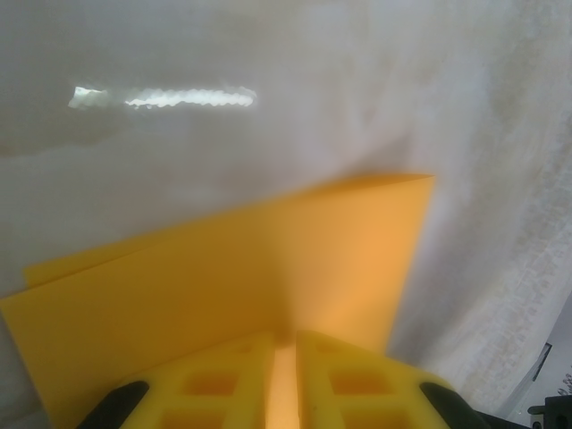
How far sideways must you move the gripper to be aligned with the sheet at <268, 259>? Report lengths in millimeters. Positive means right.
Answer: -3
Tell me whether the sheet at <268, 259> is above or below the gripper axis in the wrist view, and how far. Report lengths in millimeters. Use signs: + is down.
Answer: -28
